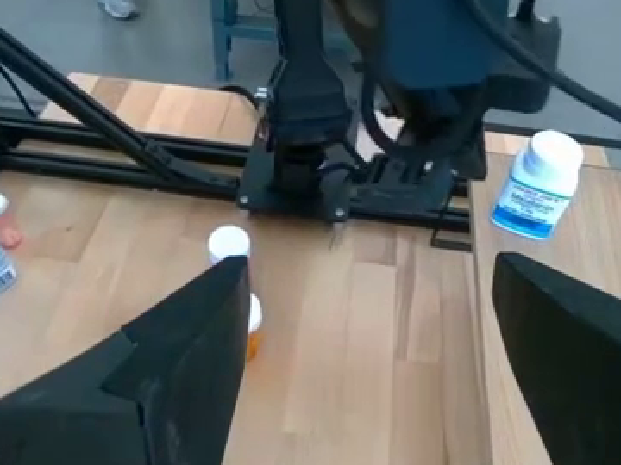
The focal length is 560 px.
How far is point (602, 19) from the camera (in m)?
2.247
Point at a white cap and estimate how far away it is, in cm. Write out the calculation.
Location: (228, 243)
Endpoints: (209, 247), (249, 237)
Size in the image = √((249 − 209)² + (247 − 237)²) = 41 px
True size ≈ 3.8 cm
Distance from the camera = focal length × true size ÷ size in the image = 560 × 3.8 ÷ 41 = 51.9 cm
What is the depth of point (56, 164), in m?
0.648
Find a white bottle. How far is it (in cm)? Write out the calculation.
Location: (539, 192)
Endpoints: (520, 233), (562, 134)
Size in the image = √((562 − 520)² + (233 − 134)²) = 108 px
True size ≈ 8.7 cm
Distance from the camera = focal length × true size ÷ size in the image = 560 × 8.7 ÷ 108 = 45.1 cm
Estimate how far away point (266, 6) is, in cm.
199.4
